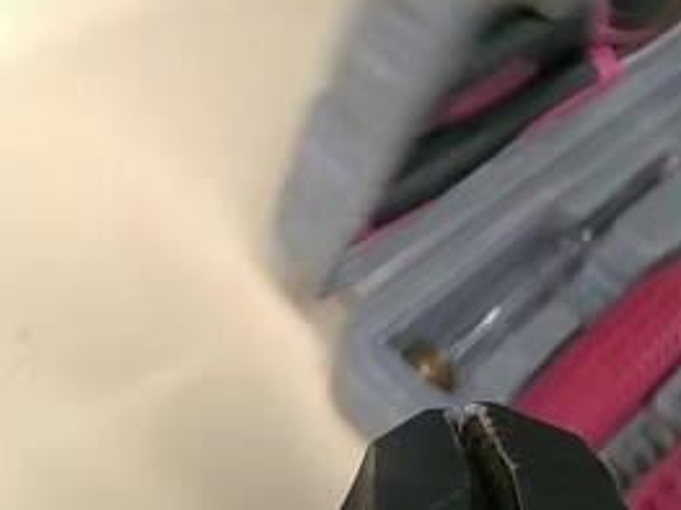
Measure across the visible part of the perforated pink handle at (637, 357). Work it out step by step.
True size ≈ 2.1 cm
Edges: (598, 320), (662, 381)
Size in pixels = √((662 - 598)² + (381 - 320)²) = 88 px
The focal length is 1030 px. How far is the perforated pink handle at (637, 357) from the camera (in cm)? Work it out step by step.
Distance = focal length · true size / size in pixels = 1030 · 2.1 / 88 = 24.6 cm
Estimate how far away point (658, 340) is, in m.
0.25
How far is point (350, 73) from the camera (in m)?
0.18
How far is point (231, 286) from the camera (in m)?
0.24
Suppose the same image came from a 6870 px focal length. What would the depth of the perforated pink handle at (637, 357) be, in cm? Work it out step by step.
Distance = focal length · true size / size in pixels = 6870 · 2.1 / 88 = 163.9 cm
